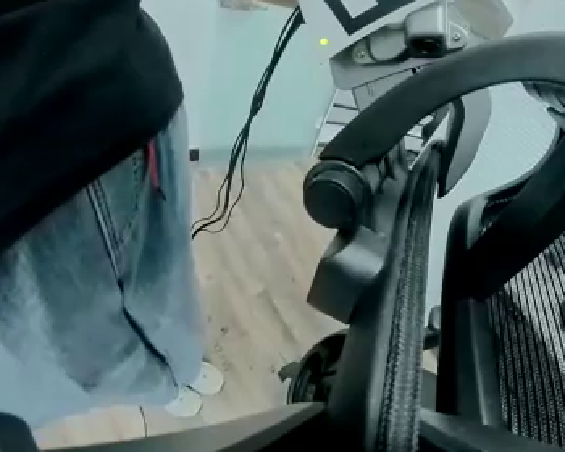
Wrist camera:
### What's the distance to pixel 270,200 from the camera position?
Looks like 166.8 cm.

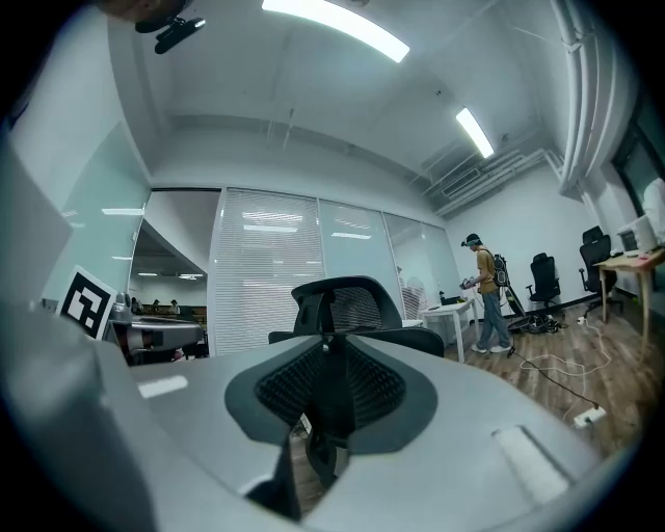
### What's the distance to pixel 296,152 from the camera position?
Looks like 200.7 cm.

